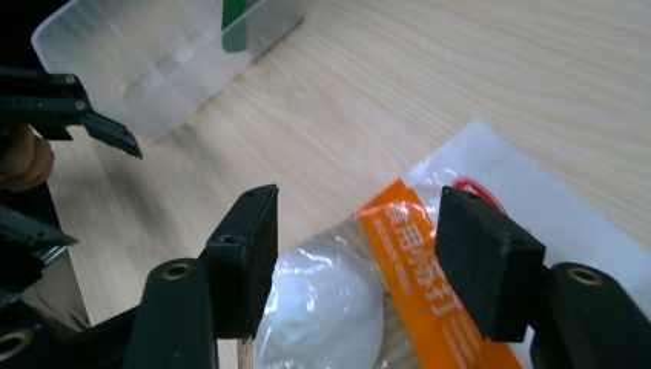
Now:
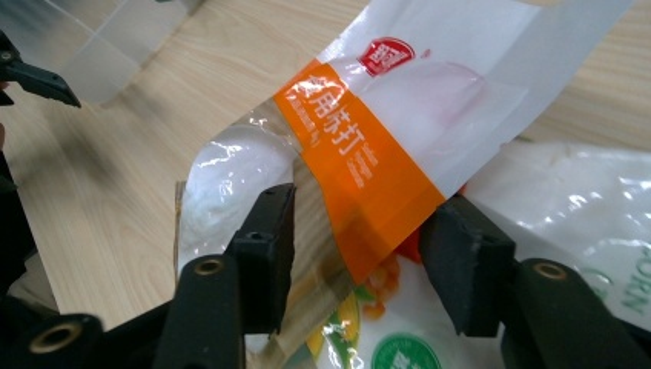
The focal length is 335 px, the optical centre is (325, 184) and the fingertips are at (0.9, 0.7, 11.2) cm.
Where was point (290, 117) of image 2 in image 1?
[375, 242]
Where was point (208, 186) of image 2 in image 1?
[288, 296]
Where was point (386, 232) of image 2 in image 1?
out of view
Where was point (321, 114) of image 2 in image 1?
[405, 246]
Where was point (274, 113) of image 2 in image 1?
[358, 233]
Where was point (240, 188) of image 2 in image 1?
[321, 305]
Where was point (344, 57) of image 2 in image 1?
[428, 185]
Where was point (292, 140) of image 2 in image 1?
[374, 266]
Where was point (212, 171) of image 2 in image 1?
[294, 281]
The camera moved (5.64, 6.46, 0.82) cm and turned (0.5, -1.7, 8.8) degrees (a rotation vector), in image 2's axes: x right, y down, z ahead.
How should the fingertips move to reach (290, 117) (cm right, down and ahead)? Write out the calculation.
Same point in image 1: (375, 242)
Lens distortion: small
Without the rotation = (375, 242) rotated by (-0.5, 1.7, -8.8) degrees = (394, 236)
Parallax in y = 236 - 117 = 119 px
Pixels from centre = 236 - 184 = 52 px
Depth = (focal length * move down - pixels from centre * move ahead) / parallax = (335 * 6.46 - 52 * 0.82) / 119 = (2164.1 - 42.64) / 119 = 2121.46 / 119 = 17.8 cm
Right of the camera = (x - centre x) * depth / focal length = (290 - 325) * 17.8 / 335 = -1.9 cm
Down from the camera = (y - centre y) * depth / focal length = (117 - 184) * 17.8 / 335 = -3.6 cm
Offset = (right, down, depth) - fingertips = (-1.9, -3.6, 17.8) - (0.9, 0.7, 11.2) = (-2.8, -4.3, 6.6) cm
Would the fingertips close on that exact spot? no
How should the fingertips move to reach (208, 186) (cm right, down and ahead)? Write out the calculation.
Same point in image 1: (288, 296)
Lens distortion: small
Without the rotation = (288, 296) rotated by (-0.5, 1.7, -8.8) degrees = (316, 303)
Parallax in y = 303 - 186 = 117 px
Pixels from centre = 303 - 184 = 119 px
Depth = (focal length * move down - pixels from centre * move ahead) / parallax = (335 * 6.46 - 119 * 0.82) / 117 = (2164.1 - 97.58) / 117 = 2066.52 / 117 = 17.7 cm
Right of the camera = (x - centre x) * depth / focal length = (208 - 325) * 17.7 / 335 = -6.2 cm
Down from the camera = (y - centre y) * depth / focal length = (186 - 184) * 17.7 / 335 = 0.1 cm
Offset = (right, down, depth) - fingertips = (-6.2, 0.1, 17.7) - (0.9, 0.7, 11.2) = (-7.1, -0.6, 6.5) cm
Would the fingertips close on that exact spot? no
